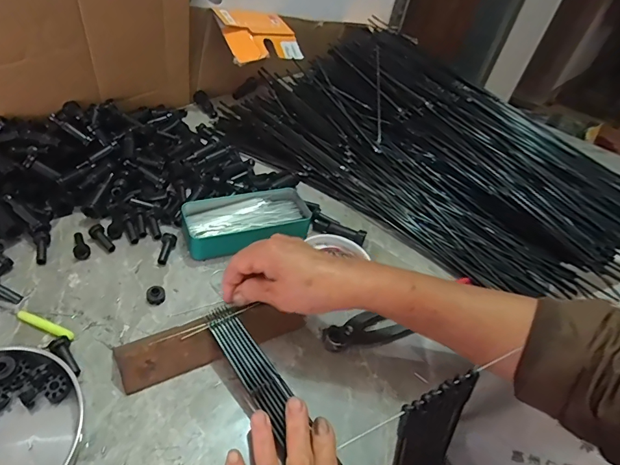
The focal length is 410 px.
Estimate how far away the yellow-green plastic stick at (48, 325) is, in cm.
39.2
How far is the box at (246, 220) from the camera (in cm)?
49.9
